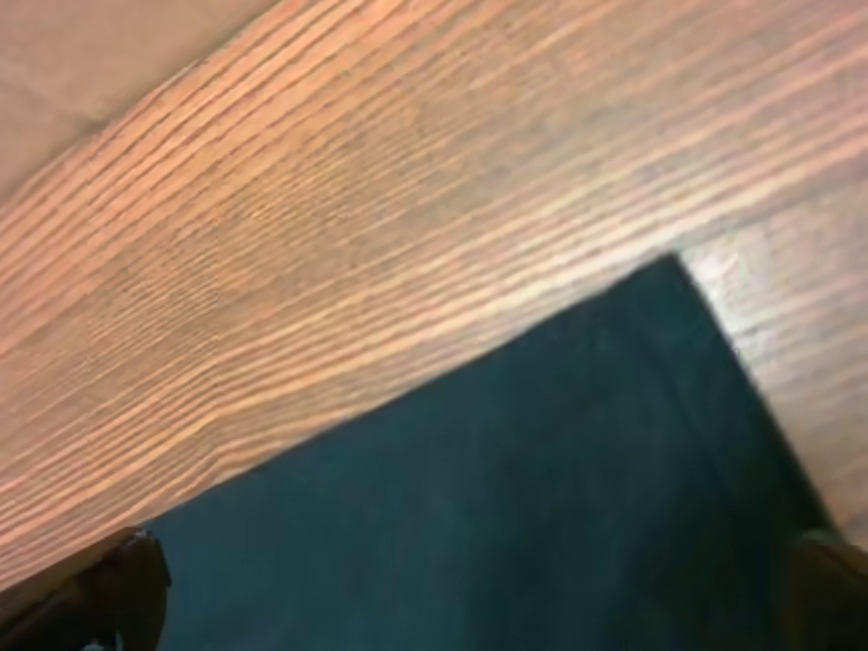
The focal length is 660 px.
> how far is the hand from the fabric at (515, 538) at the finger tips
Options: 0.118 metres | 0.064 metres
0.118 metres
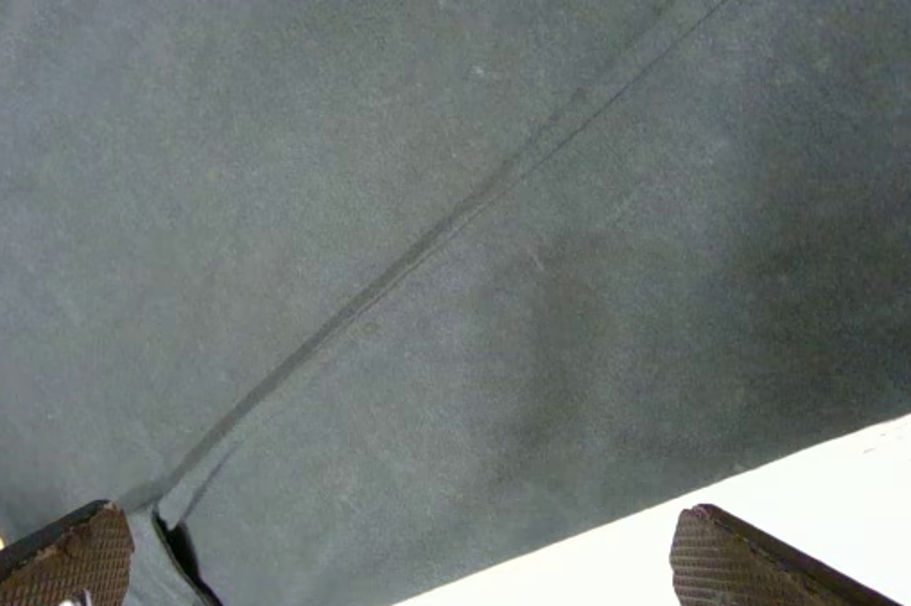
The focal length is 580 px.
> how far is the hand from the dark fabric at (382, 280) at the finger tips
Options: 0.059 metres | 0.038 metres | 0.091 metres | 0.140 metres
0.140 metres
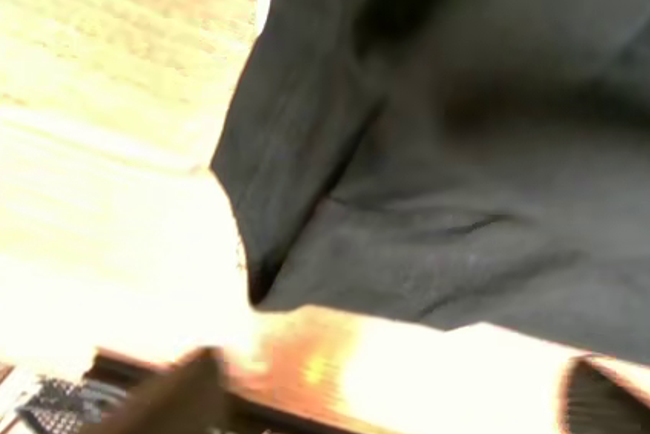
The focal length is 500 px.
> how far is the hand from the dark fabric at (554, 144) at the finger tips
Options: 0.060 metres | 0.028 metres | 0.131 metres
0.131 metres
